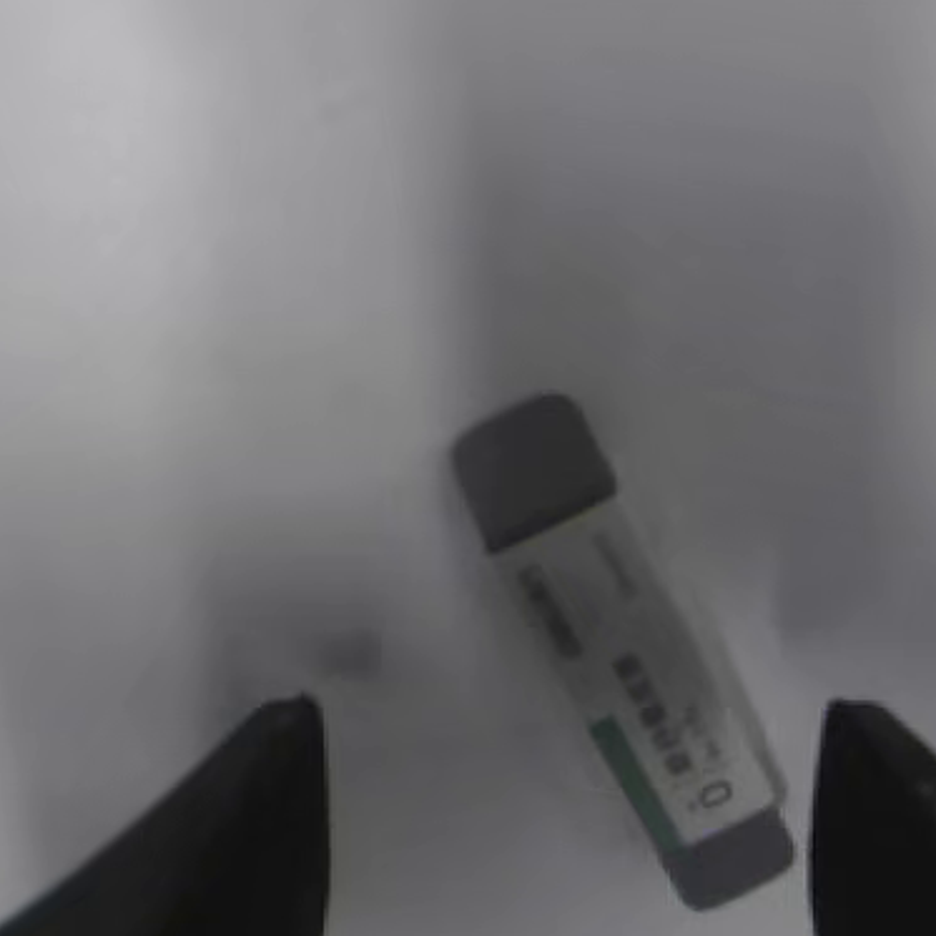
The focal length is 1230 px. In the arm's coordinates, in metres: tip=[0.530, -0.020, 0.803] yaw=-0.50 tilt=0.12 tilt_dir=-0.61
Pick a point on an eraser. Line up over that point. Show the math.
Eraser: pixel (621, 648)
Spot straight below the gripper: (544, 683)
Error right in the picture ≈ 0.009 m
Error up in the picture ≈ 0.004 m
Picture right, in the arm's axes = (cos(yaw), sin(yaw)) = (cos(-0.50), sin(-0.50)) = (0.878, -0.479)
Picture up, in the arm's axes = (-sin(yaw), cos(yaw)) = (0.479, 0.878)
Move = error right · picture right + error up · picture up = 0.009 · (0.878, -0.479) + 0.004 · (0.479, 0.878) = (0.010, -0.001) m
Target = tip + move = (0.530, -0.020) + (0.010, -0.001) = (0.540, -0.021) m
Length of the move = √(0.010² + (-0.001)²) = 0.010 m
Lined up to begin with (within 0.02 m)? 0.010 < 0.02, so yes
